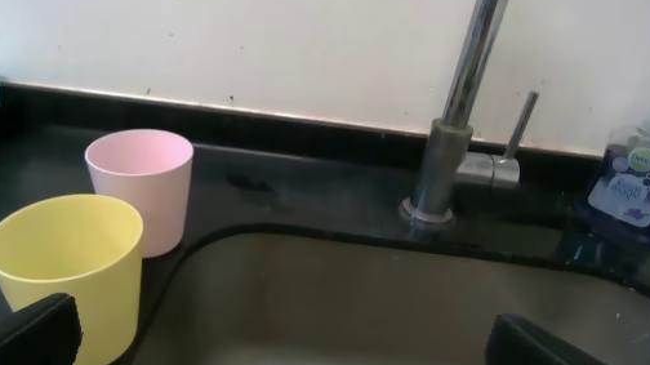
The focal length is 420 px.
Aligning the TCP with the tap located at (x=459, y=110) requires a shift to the right.
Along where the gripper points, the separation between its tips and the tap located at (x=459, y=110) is 11.5 inches.
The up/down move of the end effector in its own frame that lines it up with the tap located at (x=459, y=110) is 1.9 inches down.
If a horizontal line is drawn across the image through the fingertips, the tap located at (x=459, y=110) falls above it.
